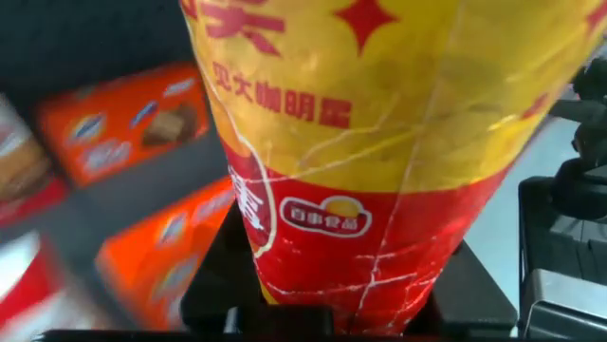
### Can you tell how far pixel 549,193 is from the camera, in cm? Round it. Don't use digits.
Fifty-two centimetres

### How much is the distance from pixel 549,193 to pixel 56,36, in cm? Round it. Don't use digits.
Seventy-one centimetres

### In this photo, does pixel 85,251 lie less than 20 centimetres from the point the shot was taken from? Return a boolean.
False

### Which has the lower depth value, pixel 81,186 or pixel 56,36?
Pixel 56,36

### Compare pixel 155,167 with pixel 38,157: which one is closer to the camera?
Pixel 38,157

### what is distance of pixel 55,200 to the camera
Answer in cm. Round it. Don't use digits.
Thirty-six centimetres

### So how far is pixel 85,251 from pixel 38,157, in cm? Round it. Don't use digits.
Eleven centimetres

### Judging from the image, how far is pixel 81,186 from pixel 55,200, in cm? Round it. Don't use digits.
Three centimetres

